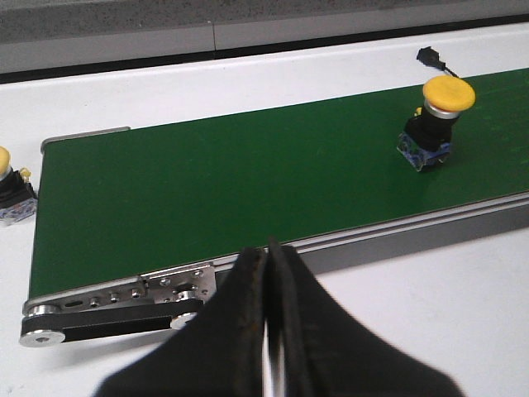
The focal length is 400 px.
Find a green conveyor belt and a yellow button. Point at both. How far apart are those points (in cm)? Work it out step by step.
Green conveyor belt: at (136, 202), depth ≈ 33.3 cm
Yellow button: at (449, 93), depth ≈ 31.0 cm
Offset in the image plane ≈ 25.9 cm
Depth offset = 33.3 - 31.0 = 2.3 cm
Straight-line distance = √(offset in the image plane² + depth offset²) = √(25.9² + 2.3²) = 26.0 cm
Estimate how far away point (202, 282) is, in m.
0.31
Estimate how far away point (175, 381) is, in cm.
5.7
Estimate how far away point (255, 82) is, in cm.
53.9
